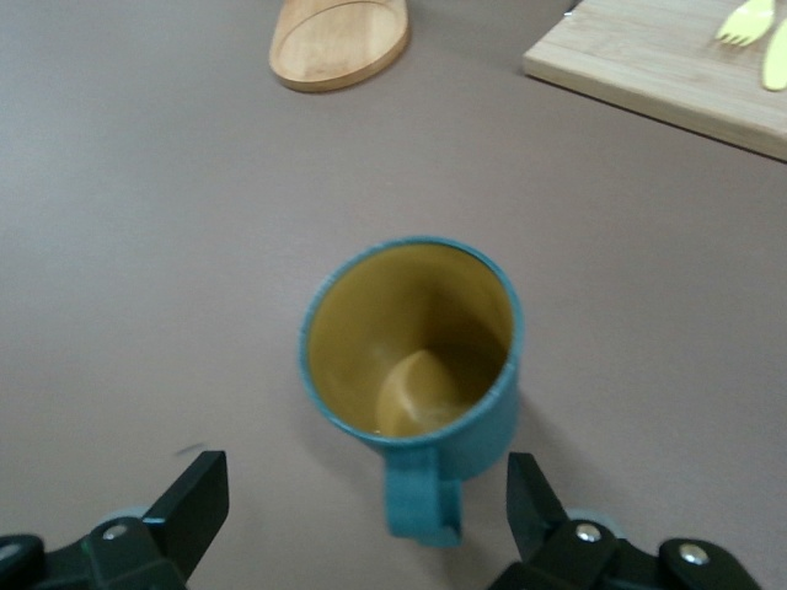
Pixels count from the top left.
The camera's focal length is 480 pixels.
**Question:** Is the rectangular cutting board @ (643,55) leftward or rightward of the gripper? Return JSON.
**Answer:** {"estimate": "right"}

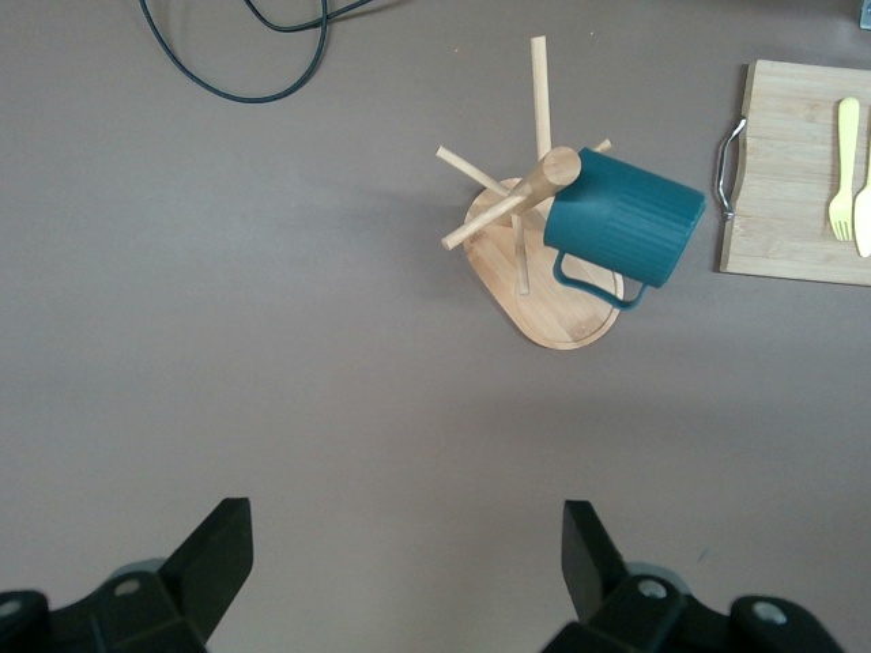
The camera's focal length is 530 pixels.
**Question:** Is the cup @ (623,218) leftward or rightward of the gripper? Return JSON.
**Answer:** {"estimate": "right"}

